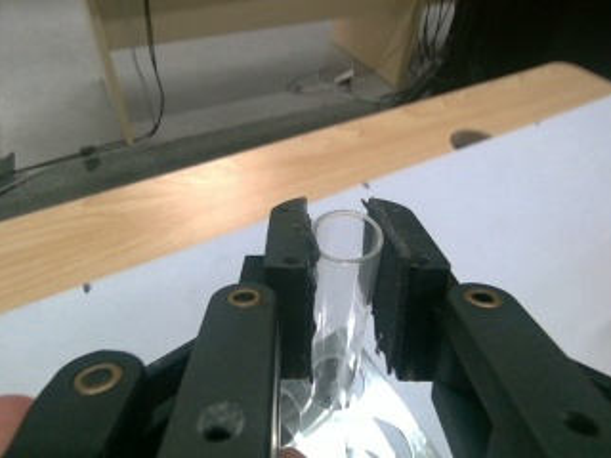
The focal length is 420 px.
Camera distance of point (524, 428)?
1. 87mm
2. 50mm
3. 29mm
2.
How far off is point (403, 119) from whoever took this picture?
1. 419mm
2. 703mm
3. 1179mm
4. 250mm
1.
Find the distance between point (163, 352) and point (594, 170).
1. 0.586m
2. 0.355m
2.
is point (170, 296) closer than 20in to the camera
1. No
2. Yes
2.
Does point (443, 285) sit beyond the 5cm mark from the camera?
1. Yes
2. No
1.
